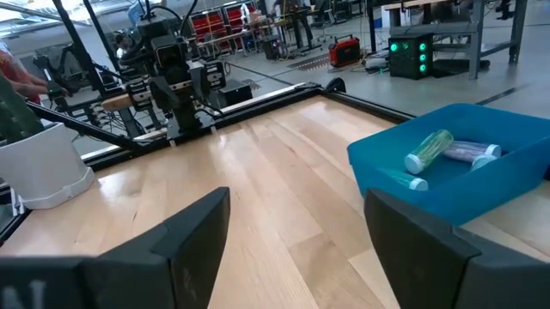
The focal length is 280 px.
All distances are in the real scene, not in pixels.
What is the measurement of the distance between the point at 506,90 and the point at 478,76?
494 mm

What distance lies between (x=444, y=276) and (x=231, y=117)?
28.84 inches

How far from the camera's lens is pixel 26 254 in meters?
0.424

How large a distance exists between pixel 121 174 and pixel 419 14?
3676mm

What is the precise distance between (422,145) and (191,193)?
36.5cm

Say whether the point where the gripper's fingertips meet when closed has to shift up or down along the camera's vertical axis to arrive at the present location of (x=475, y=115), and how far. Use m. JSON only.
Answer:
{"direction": "up", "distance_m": 0.069}

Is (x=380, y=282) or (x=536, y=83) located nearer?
(x=380, y=282)

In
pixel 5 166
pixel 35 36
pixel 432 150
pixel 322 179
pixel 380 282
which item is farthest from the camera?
pixel 35 36

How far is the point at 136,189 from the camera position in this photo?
0.541 meters

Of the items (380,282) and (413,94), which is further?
(413,94)

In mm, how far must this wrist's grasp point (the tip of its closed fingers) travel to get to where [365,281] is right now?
186

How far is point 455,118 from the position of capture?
38.3 cm

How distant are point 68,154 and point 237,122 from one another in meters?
0.393

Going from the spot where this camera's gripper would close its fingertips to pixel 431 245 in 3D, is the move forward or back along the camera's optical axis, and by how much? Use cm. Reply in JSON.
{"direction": "back", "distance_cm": 4.2}

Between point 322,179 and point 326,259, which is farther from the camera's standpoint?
point 322,179

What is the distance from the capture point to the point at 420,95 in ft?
8.659

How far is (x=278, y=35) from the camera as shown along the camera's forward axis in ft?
13.790

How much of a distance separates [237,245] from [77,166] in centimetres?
47.3

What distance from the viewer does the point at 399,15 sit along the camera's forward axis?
3.309m

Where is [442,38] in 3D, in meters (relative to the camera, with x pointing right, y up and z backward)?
(1.865, 1.291, -3.054)

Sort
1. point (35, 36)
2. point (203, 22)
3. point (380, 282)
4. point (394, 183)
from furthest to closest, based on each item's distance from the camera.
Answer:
1. point (203, 22)
2. point (35, 36)
3. point (394, 183)
4. point (380, 282)

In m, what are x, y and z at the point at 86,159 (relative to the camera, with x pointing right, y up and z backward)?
(-0.487, -0.013, -0.714)

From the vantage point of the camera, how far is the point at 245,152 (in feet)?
1.881

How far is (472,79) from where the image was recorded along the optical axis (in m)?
2.703

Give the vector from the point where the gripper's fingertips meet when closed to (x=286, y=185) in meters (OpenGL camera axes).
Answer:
(0.008, -0.030, -0.317)

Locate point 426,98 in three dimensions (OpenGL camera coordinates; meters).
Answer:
(1.417, 0.521, -2.565)

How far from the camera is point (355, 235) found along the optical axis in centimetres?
30.3
